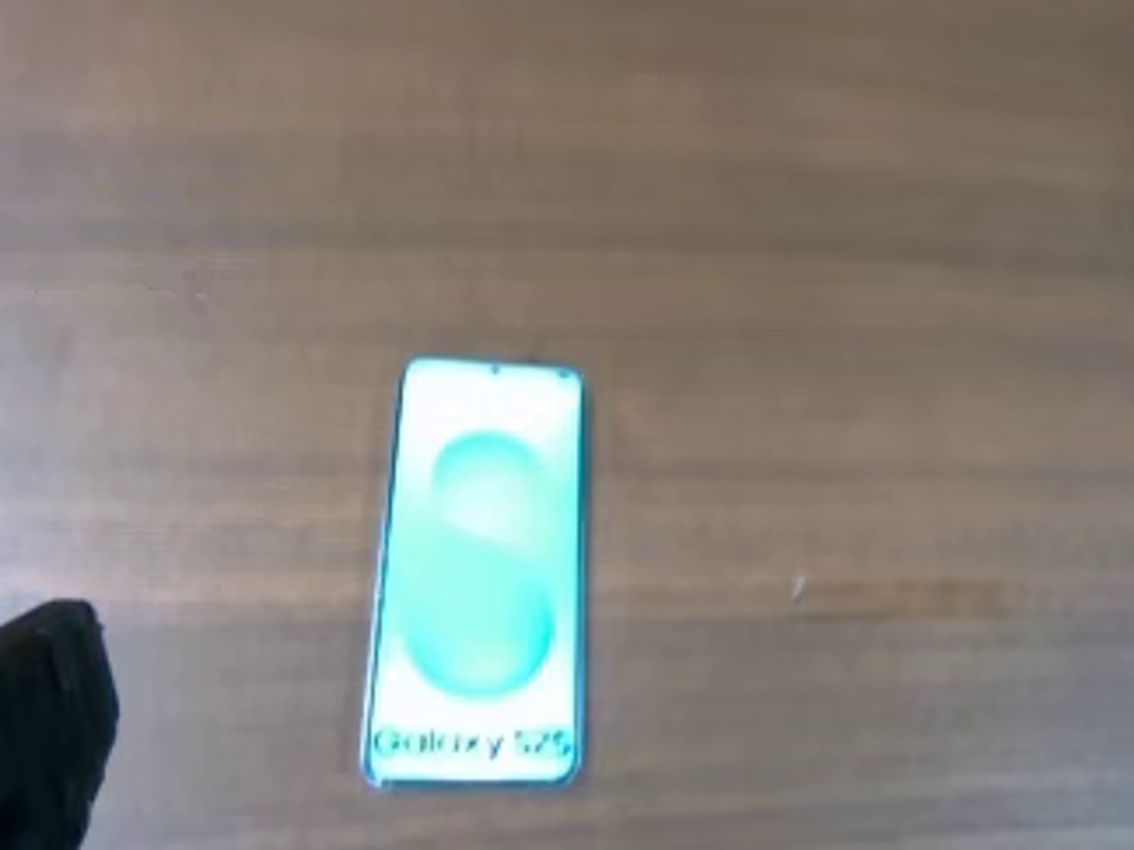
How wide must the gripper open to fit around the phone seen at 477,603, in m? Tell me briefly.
For the phone seen at 477,603, the width is 0.069 metres.

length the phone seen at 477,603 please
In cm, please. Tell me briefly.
Lengthwise, the phone seen at 477,603 comes in at around 14.4 centimetres.

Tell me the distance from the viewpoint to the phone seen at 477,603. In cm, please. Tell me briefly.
The phone seen at 477,603 appears at a camera distance of 38.6 centimetres.

